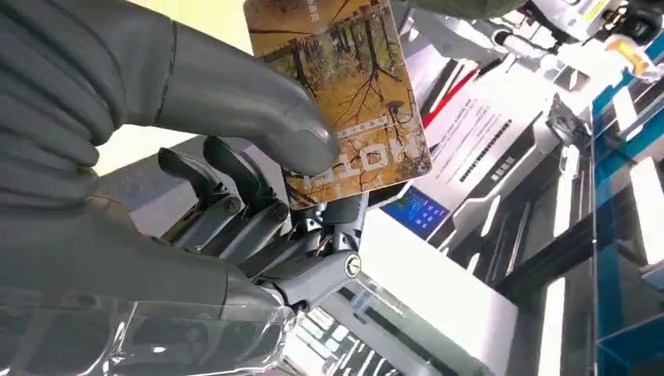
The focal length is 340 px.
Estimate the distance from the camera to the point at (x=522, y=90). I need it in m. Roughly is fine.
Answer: 5.6 m
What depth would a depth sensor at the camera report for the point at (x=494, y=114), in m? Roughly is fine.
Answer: 5.9 m
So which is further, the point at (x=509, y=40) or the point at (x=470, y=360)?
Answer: the point at (x=470, y=360)
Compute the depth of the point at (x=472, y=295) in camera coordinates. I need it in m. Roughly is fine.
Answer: 3.4 m
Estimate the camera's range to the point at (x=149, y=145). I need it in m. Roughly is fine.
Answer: 0.5 m
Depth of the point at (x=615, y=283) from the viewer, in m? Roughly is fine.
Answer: 2.4 m
